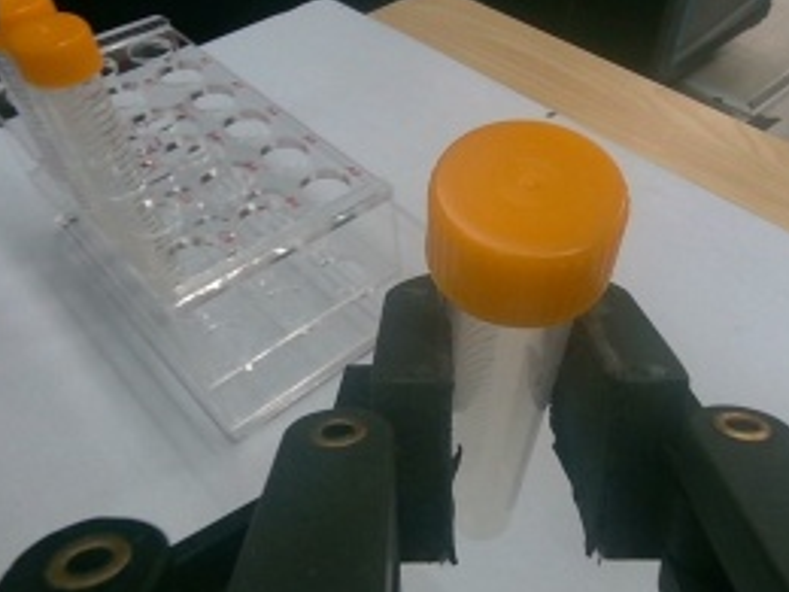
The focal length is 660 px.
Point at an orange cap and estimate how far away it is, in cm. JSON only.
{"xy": [56, 50], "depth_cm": 16.9}
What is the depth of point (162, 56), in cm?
26.5
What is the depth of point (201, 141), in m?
0.23
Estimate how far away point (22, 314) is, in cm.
26.9
